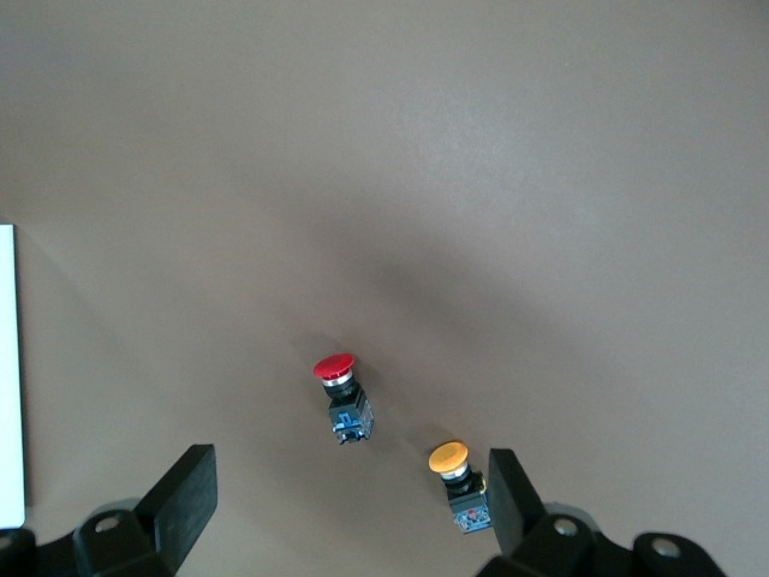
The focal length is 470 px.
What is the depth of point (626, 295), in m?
0.401
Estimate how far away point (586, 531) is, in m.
0.104
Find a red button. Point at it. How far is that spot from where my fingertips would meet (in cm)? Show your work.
Where the fingertips would meet: pixel (356, 459), depth ≈ 16.4 cm
Red button: pixel (332, 367), depth ≈ 42.0 cm
Ahead = object depth - fingertip depth = 42.0 - 16.4 = 25.6 cm
Right of the fingertips ≈ -3.9 cm
Down from the fingertips ≈ 1.0 cm
Distance = √(ahead² + right² + down²) = √(25.6² + (-3.9)² + 1.0²) = 25.9 cm
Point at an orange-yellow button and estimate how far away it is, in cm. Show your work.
Location: (449, 456)
Opposite edges: (434, 472), (462, 444)
Size in pixels = √((462 - 434)² + (472 - 444)²) = 40 px
True size ≈ 3.7 cm
Depth = focal length × true size / size in pixels = 470 × 3.7 / 40 = 43.5 cm
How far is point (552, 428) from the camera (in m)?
0.433
